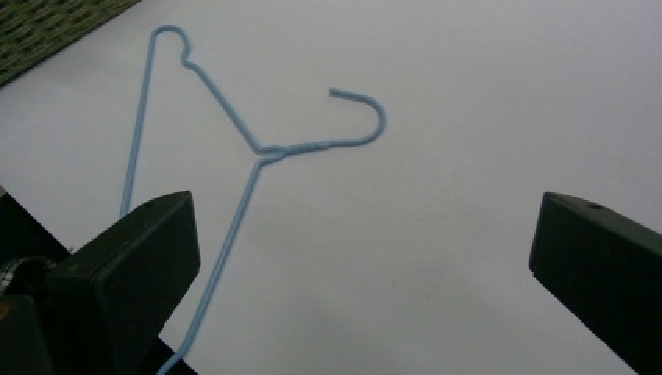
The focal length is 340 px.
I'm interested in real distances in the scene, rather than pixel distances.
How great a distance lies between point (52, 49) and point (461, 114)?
1.313 feet

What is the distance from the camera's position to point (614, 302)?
0.233ft

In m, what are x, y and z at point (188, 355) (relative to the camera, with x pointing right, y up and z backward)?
(-0.079, -0.094, -0.188)

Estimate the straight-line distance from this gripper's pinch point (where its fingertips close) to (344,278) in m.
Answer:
0.102

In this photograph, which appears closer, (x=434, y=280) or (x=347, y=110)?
(x=434, y=280)

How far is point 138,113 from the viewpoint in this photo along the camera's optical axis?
0.292 m

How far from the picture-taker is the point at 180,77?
1.024ft

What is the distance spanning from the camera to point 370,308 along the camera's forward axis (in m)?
0.192

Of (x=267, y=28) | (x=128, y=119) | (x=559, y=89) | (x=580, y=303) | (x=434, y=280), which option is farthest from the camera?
(x=267, y=28)

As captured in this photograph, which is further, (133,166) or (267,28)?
(267,28)

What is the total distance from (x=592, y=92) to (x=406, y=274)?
206 millimetres

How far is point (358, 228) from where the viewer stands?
0.218 m

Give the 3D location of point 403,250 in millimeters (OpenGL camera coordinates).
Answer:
(45, -39, -208)

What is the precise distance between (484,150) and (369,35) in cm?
15.9

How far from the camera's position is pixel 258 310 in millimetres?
198

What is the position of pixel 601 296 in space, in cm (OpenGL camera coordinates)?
(5.9, -2.4, -7.4)

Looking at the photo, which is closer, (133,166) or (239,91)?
(133,166)

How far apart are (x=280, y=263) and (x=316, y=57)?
193mm

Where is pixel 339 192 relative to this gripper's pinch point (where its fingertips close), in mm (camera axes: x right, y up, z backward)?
(-3, 3, -121)

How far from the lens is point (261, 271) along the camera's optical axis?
0.689 ft

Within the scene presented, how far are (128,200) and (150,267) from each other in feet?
0.683

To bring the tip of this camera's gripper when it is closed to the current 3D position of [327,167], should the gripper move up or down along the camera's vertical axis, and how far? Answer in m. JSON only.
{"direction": "up", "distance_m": 0.020}

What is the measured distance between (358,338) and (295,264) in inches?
2.21

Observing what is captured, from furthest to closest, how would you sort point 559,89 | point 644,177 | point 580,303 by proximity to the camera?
1. point 559,89
2. point 644,177
3. point 580,303

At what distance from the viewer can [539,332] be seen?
178 millimetres

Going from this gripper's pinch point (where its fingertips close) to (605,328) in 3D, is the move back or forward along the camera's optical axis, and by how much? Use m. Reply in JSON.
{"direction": "back", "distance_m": 0.039}

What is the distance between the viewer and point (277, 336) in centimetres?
18.9
